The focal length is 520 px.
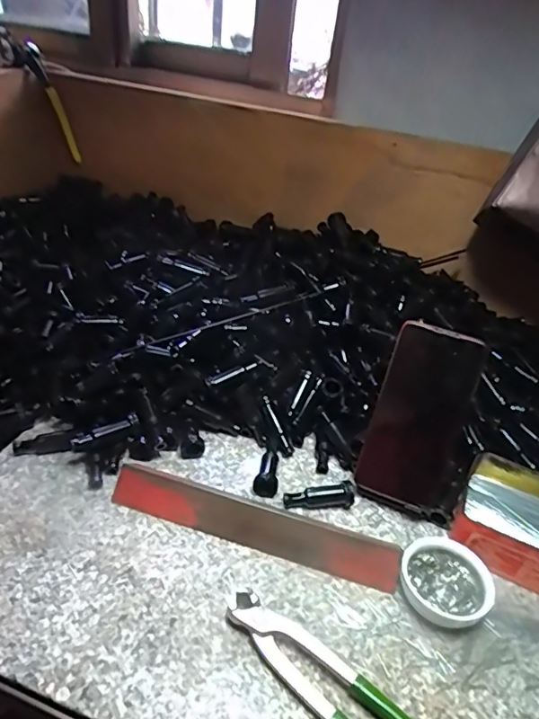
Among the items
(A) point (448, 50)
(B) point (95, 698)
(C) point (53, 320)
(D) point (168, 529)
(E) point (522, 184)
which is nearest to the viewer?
(B) point (95, 698)

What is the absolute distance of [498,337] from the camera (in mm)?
649

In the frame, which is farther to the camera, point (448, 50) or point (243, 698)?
point (448, 50)

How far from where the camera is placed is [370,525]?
49.2 centimetres

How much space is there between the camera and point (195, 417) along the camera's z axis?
556 millimetres

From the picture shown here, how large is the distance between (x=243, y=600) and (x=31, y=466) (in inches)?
9.83

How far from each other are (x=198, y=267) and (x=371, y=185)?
263mm

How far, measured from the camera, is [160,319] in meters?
0.603

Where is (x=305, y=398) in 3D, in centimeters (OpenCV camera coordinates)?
(3.9, 4.2, 55.8)

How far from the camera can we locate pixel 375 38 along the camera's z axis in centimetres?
71.8

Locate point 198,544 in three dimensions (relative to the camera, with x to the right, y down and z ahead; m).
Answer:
(-0.062, 0.161, 0.452)

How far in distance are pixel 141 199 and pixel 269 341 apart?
34.2 cm

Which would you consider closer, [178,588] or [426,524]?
[178,588]

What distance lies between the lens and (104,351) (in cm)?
54.6

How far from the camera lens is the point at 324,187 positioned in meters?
0.724

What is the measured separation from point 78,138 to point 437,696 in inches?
33.60

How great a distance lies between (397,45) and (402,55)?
1.6 cm

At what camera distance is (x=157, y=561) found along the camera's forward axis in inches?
17.11

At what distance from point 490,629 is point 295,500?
0.630ft

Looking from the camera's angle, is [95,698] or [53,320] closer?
[95,698]

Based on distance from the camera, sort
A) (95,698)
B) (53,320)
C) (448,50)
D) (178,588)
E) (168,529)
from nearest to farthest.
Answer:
1. (95,698)
2. (178,588)
3. (168,529)
4. (53,320)
5. (448,50)

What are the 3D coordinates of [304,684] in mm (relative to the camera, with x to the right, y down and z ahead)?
(24, 229, 365)

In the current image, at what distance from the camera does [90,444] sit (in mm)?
500
